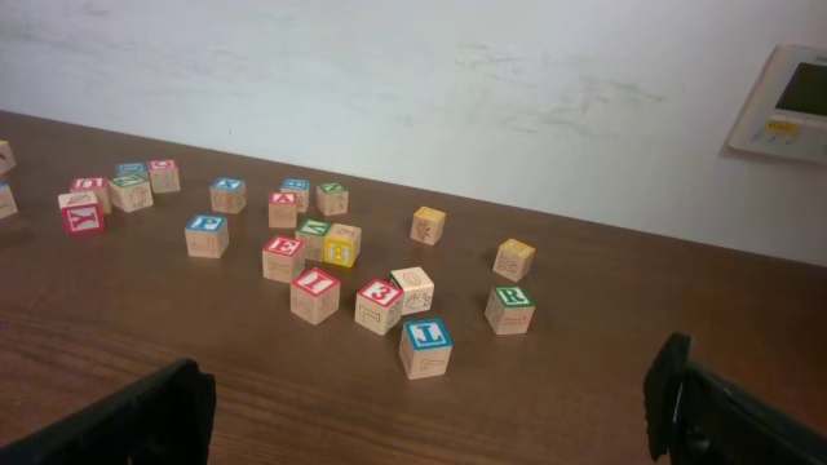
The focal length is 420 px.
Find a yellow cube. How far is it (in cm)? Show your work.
Position in the image: (343, 239)
Endpoints: (338, 264), (345, 224)
Size in pixels = √((345 − 338)² + (264 − 224)²) = 41 px
Physical size ≈ 4.1 cm
Distance = focal length × physical size / size in pixels = 420 × 4.1 / 41 = 42.0 cm
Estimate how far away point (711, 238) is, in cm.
60.8
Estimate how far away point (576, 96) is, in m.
0.541
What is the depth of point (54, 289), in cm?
34.3
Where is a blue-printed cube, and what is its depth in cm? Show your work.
Position in the image: (208, 233)
Endpoints: (206, 216), (206, 257)
Size in pixels = 257 − 216 = 41 px
Physical size ≈ 4.0 cm
Distance = focal length × physical size / size in pixels = 420 × 4.0 / 41 = 41.0 cm
